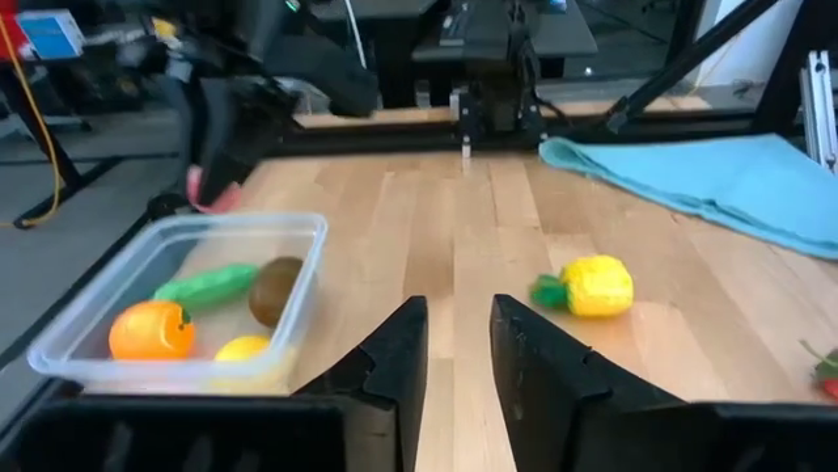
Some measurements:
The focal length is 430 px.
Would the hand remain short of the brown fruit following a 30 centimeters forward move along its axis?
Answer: no
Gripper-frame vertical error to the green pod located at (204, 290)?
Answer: down 11.1 centimeters
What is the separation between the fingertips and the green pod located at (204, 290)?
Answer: 32.7 centimeters
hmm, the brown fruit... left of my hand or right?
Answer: left
